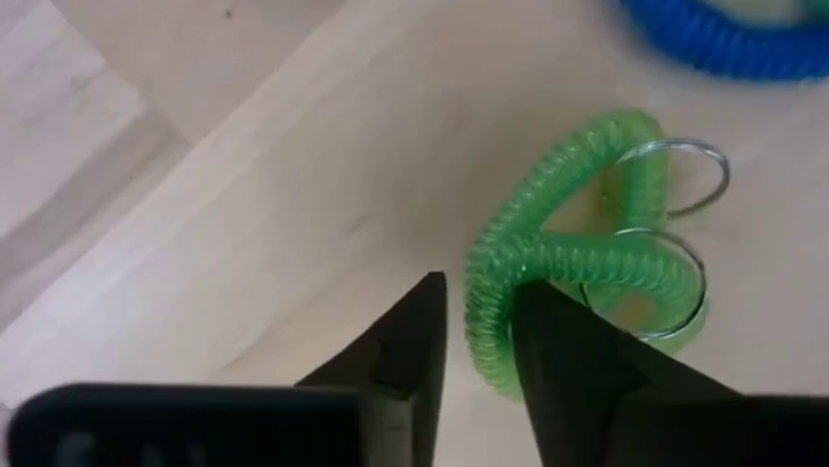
1. What about the green coil located at (x=521, y=254), within 10 millimetres of the jaw tips? Write 1 for yes and 0 for no.
0
